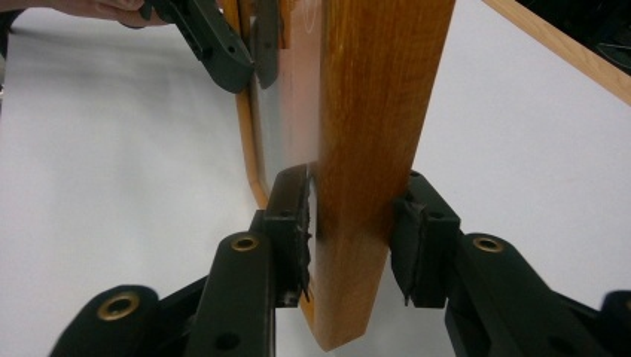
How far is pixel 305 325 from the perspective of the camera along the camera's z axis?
17.1 cm

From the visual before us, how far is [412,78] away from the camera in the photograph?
0.212ft

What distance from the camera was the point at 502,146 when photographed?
0.257 metres

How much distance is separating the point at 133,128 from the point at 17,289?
0.400ft

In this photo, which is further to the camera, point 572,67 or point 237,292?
point 572,67

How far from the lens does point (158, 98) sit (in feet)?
0.866

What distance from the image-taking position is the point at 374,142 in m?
0.071

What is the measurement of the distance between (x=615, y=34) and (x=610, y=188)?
6.213 ft

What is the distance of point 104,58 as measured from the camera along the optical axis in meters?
0.290

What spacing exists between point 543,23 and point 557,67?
0.434ft

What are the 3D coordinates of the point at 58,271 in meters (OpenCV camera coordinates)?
(-0.142, 0.052, 0.178)

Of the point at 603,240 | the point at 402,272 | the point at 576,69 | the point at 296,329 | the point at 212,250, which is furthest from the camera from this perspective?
the point at 576,69

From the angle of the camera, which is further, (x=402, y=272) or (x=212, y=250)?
(x=212, y=250)

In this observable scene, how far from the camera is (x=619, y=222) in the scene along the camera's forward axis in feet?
0.726

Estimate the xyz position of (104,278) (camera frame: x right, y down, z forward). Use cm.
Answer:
(-11.6, 5.6, 17.8)

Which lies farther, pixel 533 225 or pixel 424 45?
pixel 533 225

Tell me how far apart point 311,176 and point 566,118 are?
30.0 cm

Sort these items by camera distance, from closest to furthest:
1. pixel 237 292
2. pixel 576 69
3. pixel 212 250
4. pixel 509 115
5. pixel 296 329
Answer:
1. pixel 237 292
2. pixel 296 329
3. pixel 212 250
4. pixel 509 115
5. pixel 576 69

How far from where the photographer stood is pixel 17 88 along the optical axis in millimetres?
259

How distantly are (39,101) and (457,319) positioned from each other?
32.1 centimetres

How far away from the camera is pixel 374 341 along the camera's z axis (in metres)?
0.169

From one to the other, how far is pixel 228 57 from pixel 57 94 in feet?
0.689

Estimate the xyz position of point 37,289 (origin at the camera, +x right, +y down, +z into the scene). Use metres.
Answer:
(-0.148, 0.060, 0.172)
